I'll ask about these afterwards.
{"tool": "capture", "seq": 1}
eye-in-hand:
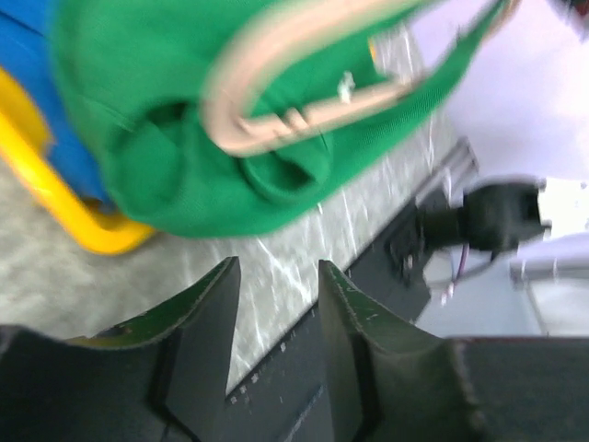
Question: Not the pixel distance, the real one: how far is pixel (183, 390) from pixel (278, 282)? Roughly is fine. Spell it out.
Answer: Twenty-seven centimetres

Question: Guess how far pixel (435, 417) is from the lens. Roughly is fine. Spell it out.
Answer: Four centimetres

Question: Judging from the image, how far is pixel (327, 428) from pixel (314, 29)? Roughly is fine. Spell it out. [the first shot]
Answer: Thirty-four centimetres

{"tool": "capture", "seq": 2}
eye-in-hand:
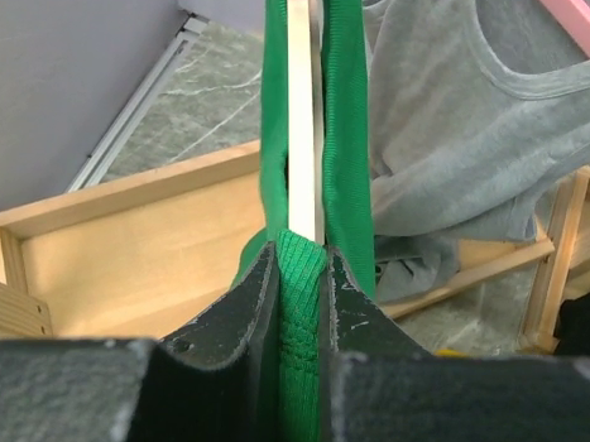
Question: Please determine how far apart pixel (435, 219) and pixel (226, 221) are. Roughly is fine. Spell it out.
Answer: Twenty-eight centimetres

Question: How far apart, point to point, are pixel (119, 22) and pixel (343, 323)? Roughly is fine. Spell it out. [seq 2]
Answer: Sixty-two centimetres

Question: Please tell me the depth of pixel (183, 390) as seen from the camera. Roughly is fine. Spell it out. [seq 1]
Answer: Seven centimetres

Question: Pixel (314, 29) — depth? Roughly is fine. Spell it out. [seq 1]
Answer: Thirteen centimetres

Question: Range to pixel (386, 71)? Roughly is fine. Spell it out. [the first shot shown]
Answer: Fifty-five centimetres

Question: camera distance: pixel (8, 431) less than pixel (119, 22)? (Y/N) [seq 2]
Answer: Y

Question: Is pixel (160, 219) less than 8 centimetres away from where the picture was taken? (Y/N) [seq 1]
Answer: N

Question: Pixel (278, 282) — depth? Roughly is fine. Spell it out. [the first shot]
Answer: Thirty-four centimetres

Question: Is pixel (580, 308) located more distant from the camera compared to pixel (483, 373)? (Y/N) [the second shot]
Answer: Y

